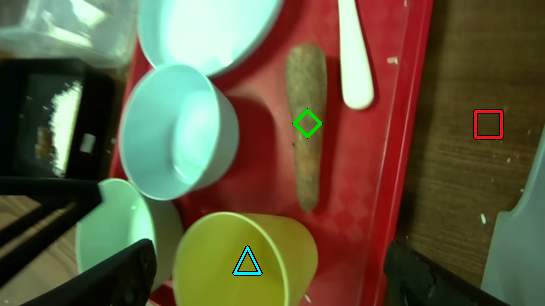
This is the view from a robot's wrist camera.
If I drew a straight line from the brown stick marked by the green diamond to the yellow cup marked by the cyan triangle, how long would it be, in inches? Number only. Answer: 4.3
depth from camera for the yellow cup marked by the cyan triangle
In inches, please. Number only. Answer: 8.0
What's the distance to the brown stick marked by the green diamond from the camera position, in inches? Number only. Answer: 7.9
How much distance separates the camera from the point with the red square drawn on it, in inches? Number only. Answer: 6.8
